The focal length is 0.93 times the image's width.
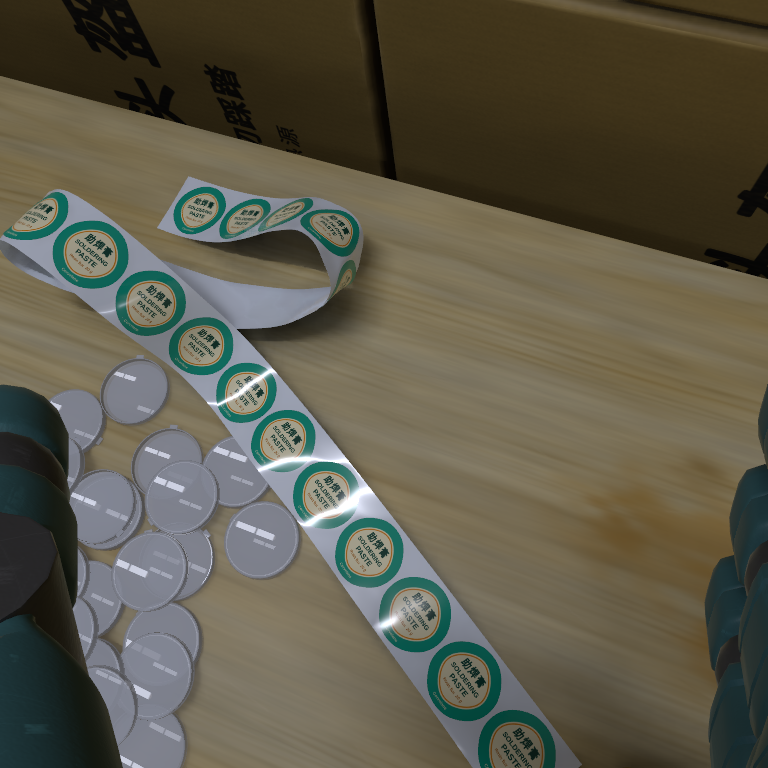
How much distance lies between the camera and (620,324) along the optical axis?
1.772 feet

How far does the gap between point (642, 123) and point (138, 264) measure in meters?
0.398

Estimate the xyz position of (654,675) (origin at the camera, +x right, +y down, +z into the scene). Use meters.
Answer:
(0.172, 0.185, 0.455)

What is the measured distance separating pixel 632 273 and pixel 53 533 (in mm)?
506

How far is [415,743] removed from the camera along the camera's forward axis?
0.455 meters

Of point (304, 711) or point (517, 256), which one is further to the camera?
point (517, 256)

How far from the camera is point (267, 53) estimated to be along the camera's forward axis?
2.159ft

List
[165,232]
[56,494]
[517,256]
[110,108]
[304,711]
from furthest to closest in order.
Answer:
[110,108] > [165,232] > [517,256] > [304,711] > [56,494]

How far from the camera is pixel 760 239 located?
635 millimetres

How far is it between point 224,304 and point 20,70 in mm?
520

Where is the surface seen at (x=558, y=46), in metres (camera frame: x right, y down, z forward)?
(0.128, -0.247, 0.525)

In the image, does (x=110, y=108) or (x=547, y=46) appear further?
(x=110, y=108)

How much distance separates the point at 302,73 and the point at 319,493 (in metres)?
0.398

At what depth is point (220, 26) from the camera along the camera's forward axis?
0.648 metres

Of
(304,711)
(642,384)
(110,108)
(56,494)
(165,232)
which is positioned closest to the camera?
(56,494)

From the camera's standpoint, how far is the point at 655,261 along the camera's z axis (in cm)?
55.5

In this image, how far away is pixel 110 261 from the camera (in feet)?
1.600

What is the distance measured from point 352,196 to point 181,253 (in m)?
0.151

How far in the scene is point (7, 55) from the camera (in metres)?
0.829

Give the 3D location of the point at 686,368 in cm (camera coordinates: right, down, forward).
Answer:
(22.1, -1.1, 52.3)

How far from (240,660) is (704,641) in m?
0.303

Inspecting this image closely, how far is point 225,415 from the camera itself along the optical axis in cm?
54.3

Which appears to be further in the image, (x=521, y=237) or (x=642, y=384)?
(x=521, y=237)
